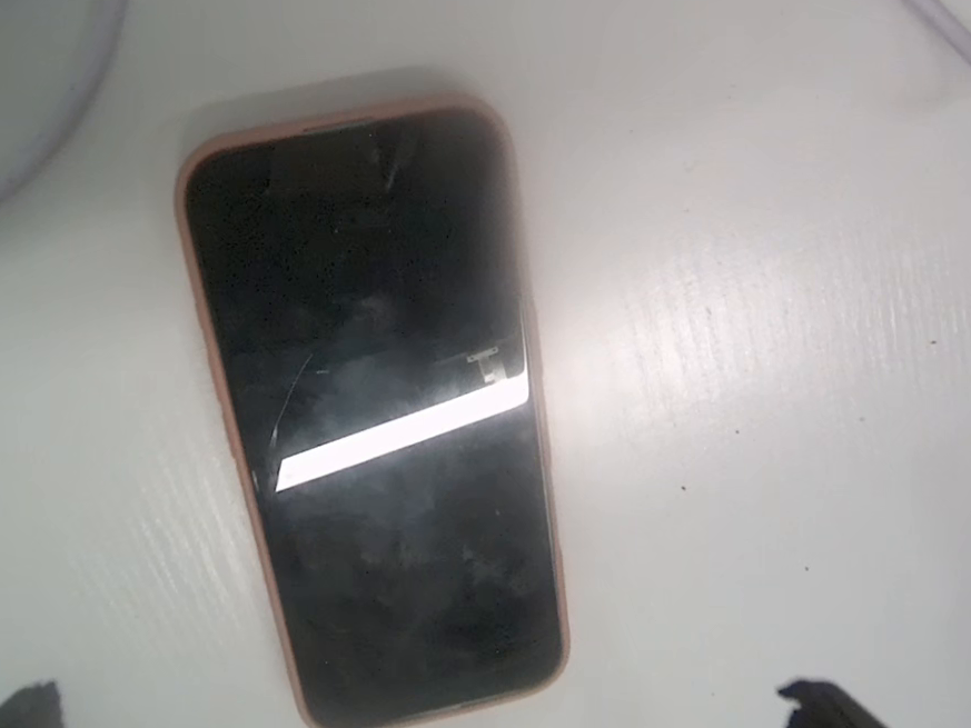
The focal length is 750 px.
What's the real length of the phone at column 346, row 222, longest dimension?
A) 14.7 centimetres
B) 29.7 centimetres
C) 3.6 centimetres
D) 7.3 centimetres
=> A
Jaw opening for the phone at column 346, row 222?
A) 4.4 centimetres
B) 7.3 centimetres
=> B
